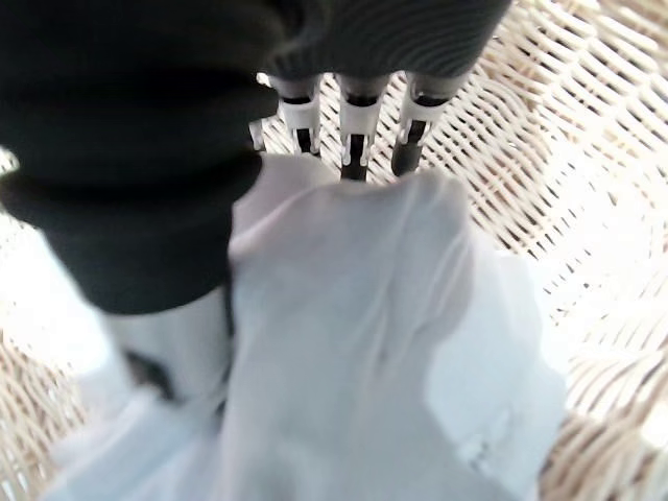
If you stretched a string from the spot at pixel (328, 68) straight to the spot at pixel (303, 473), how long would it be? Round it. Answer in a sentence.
Measured in 3D, the distance from the spot at pixel (328, 68) to the spot at pixel (303, 473) is 4 inches.
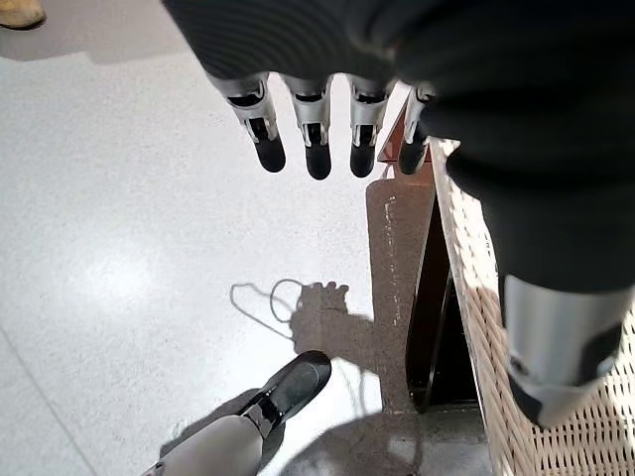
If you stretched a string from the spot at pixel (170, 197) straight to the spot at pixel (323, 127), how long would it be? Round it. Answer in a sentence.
Measured in 3D, the distance from the spot at pixel (170, 197) to the spot at pixel (323, 127) is 21 inches.
